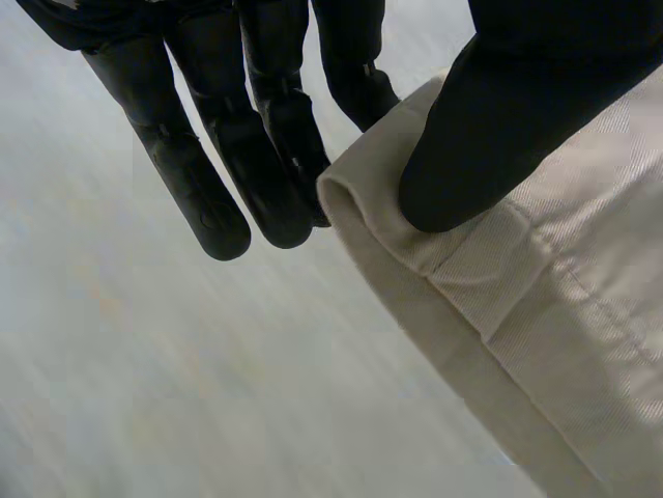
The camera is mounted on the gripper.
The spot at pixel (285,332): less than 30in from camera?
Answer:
Yes.
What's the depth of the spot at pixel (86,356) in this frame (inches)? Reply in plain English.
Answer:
The spot at pixel (86,356) is at a depth of 20.2in.
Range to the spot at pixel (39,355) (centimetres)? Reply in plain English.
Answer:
The estimated depth of the spot at pixel (39,355) from the camera is 50.8cm.
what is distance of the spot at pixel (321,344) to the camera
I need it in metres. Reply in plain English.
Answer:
The spot at pixel (321,344) is at a depth of 0.542m.
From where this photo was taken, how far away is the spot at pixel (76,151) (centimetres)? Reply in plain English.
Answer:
Seen from the camera, the spot at pixel (76,151) lies at a depth of 57.0cm.
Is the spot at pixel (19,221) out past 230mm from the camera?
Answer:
Yes.
